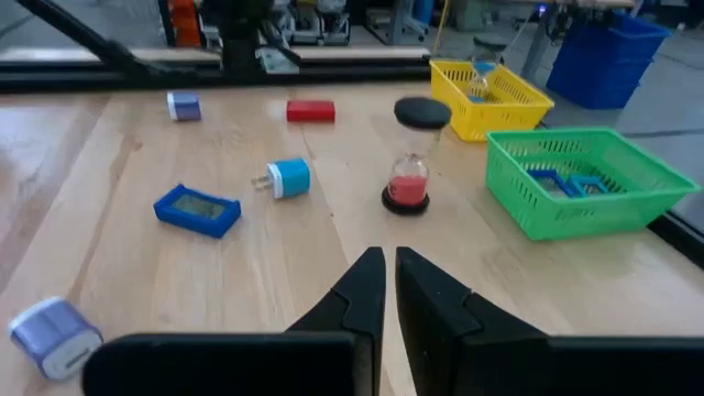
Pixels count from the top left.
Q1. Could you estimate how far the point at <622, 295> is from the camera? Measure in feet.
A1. around 0.9 ft

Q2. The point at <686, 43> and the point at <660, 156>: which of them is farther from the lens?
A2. the point at <686, 43>

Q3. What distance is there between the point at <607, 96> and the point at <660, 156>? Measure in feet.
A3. around 2.3 ft

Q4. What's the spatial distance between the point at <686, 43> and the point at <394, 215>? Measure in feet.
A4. around 19.1 ft

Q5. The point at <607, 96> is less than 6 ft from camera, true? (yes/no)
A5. no

